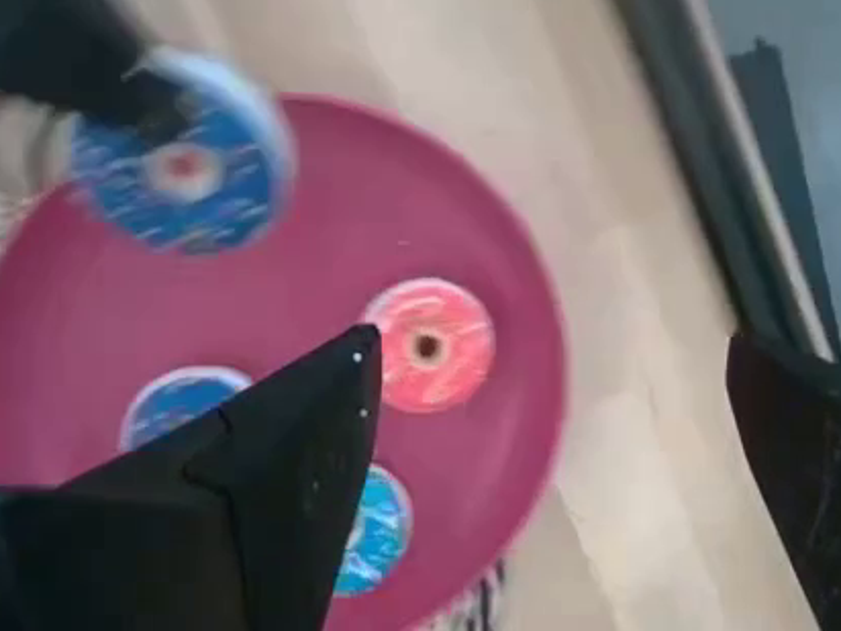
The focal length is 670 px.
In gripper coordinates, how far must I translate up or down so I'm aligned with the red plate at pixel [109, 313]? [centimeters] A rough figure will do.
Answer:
down 4
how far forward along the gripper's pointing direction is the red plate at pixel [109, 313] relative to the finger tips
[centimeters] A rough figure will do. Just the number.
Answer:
11
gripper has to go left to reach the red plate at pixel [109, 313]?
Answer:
yes
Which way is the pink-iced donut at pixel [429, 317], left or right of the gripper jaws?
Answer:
left
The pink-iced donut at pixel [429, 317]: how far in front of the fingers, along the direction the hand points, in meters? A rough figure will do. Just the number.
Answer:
0.12
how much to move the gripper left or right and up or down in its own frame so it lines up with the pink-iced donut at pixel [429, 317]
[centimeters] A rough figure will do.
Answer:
left 4, down 5
